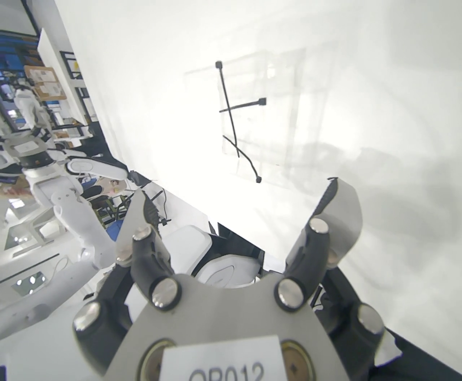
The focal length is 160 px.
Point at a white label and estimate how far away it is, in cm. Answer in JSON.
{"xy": [255, 359], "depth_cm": 4.3}
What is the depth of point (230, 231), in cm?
91.0
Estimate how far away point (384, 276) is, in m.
0.138
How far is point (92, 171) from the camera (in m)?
1.526
